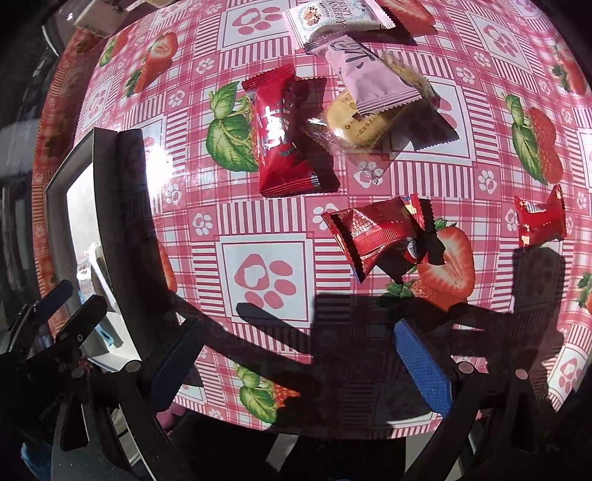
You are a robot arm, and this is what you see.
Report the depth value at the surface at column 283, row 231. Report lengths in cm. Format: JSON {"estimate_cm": 16.4}
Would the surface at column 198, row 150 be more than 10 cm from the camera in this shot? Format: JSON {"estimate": true}
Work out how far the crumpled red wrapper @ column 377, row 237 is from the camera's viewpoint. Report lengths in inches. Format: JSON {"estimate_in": 4.9}
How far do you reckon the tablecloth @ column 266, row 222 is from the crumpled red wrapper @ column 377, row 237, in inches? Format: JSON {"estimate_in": 3.2}
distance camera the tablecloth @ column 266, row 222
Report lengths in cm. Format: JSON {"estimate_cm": 16.5}
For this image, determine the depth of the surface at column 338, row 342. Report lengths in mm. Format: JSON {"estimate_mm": 175}
